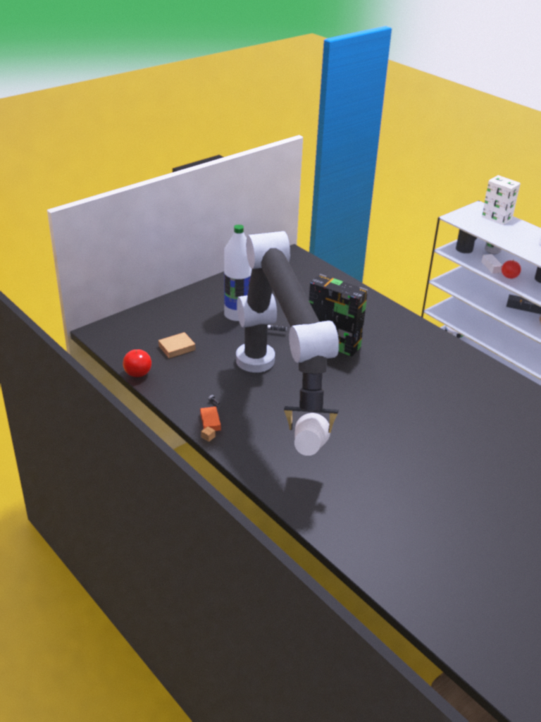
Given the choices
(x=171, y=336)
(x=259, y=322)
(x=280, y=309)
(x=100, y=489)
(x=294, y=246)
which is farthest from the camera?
(x=294, y=246)

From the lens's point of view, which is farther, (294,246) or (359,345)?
(294,246)

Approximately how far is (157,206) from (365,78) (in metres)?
1.27

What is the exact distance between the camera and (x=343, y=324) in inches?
96.47

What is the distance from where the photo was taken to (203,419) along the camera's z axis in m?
2.21

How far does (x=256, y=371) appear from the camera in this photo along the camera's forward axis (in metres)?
2.41

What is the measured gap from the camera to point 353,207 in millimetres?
3693

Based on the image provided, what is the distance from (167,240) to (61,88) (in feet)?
14.30

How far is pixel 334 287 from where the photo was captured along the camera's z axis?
241.9 cm

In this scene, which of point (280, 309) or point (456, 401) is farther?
point (280, 309)

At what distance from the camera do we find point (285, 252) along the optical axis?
6.929ft

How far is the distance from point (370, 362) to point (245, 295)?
0.45m

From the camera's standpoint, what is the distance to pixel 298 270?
2.90 m

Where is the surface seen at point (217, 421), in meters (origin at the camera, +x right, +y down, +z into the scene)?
(-0.142, 0.163, 2.201)

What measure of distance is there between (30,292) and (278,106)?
3002 mm

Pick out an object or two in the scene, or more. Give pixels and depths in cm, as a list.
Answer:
- box (177, 345): 247.5 cm
- block (208, 433): 215.7 cm

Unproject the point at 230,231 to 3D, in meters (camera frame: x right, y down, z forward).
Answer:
(-0.136, -0.441, 2.809)

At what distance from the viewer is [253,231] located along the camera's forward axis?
2.88 metres
